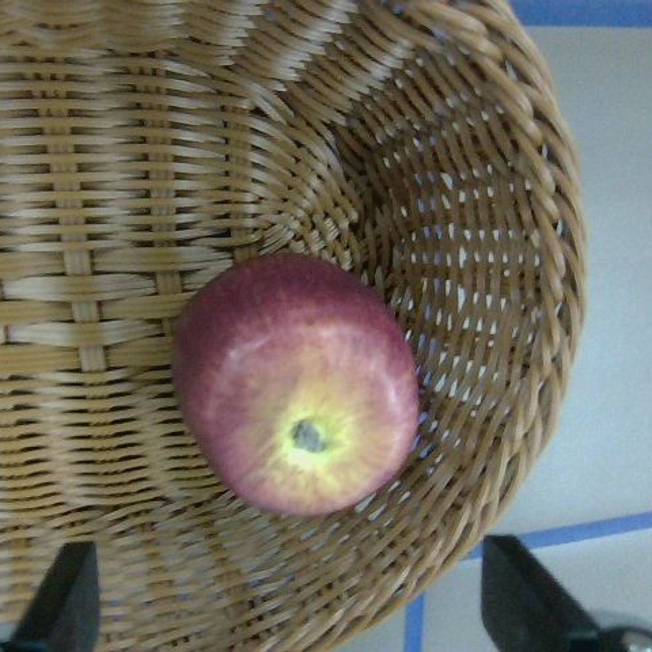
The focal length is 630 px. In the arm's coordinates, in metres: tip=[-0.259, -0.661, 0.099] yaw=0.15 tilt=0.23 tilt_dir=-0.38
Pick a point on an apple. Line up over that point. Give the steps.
Apple: at (295, 379)
Going straight down, the gripper lands at: (261, 502)
Offset right in the picture ≈ 0.009 m
Offset up in the picture ≈ 0.038 m
Picture right, in the arm's axes = (cos(yaw), sin(yaw)) = (cos(0.15), sin(0.15)) = (0.989, 0.149)
Picture up, in the arm's axes = (-sin(yaw), cos(yaw)) = (-0.149, 0.989)
Move = offset right × picture right + offset up × picture up = 0.009 × (0.989, 0.149) + 0.038 × (-0.149, 0.989) = (0.003, 0.039) m
Target = tip + move = (-0.259, -0.661) + (0.003, 0.039) = (-0.256, -0.622) m
Length of the move = √(0.003² + 0.039²) = 0.039 m
Already lined up (within 0.02 m)? 0.039 ≥ 0.02, so no
